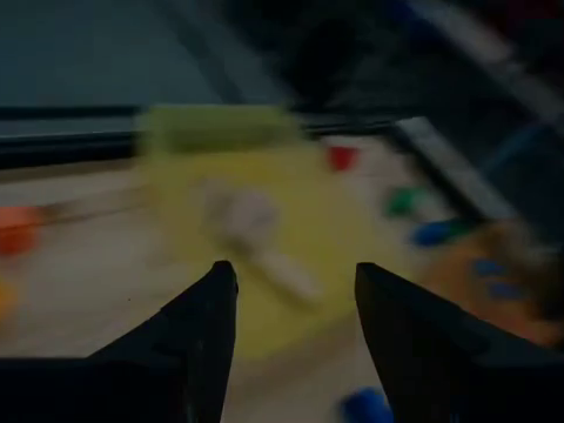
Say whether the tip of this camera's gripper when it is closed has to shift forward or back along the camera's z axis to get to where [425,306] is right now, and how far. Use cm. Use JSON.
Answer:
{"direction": "back", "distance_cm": 3.2}

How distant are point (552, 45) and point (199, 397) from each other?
12.831ft

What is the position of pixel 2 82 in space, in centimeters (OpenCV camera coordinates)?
(-113.6, -52.4, 148.3)

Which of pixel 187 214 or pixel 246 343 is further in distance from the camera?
pixel 187 214

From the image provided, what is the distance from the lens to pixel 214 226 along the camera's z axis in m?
0.38

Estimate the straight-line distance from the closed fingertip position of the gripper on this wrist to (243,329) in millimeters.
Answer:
241

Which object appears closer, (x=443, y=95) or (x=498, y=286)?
(x=498, y=286)

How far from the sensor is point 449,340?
65 millimetres

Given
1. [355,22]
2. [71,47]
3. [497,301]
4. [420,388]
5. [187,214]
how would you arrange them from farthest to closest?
[355,22], [71,47], [497,301], [187,214], [420,388]

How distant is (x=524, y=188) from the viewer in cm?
284.8

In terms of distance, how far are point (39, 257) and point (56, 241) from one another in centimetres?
2.0

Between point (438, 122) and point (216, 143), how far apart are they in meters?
3.50

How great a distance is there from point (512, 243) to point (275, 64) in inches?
96.37

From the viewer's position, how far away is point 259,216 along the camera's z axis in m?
0.39

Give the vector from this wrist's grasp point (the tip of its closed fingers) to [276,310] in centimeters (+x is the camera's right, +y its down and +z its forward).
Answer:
(-1.1, 7.5, 25.2)

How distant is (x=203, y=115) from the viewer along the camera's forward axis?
1.341 ft

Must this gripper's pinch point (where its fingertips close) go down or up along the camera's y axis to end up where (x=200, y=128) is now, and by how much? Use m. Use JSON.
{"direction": "up", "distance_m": 0.112}

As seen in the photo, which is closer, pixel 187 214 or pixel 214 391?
pixel 214 391

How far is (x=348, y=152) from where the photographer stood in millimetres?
582

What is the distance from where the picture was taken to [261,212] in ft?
1.29

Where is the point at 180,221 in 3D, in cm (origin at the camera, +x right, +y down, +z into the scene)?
(-9.3, 0.9, 34.3)

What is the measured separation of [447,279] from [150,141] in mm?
387

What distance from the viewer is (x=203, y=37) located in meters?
2.55

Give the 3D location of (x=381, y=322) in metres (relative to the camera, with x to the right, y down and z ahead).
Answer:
(0.023, 0.026, 0.089)

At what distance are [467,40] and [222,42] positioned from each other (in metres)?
1.70

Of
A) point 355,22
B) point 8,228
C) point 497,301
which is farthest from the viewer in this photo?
point 355,22

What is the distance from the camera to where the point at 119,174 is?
0.38m
